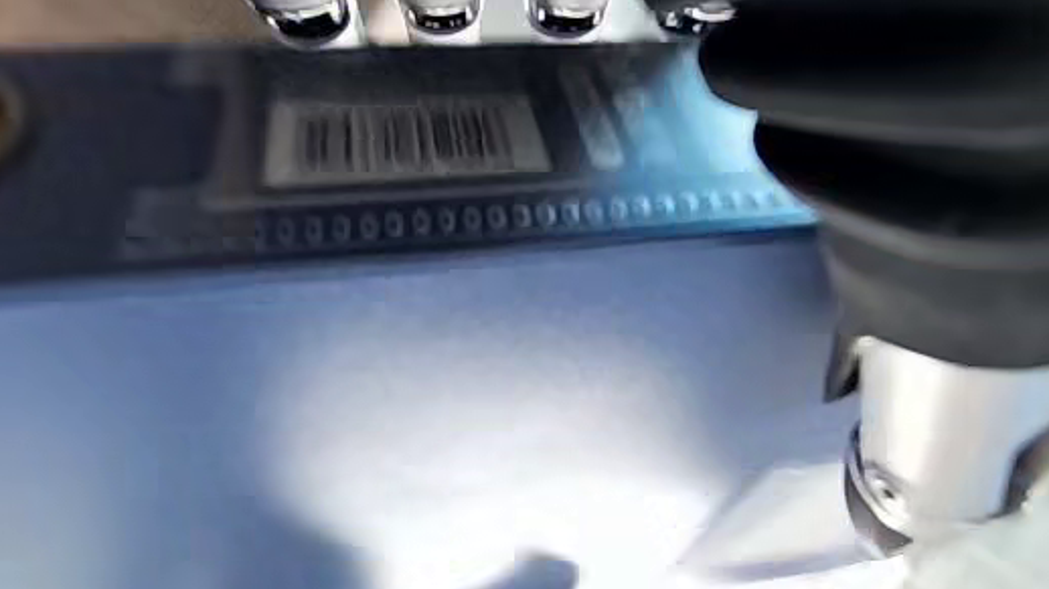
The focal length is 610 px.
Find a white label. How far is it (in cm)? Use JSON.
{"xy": [323, 142], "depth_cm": 8.7}
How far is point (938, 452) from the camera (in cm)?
7.5
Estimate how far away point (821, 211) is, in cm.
6.5
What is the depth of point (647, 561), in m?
0.179
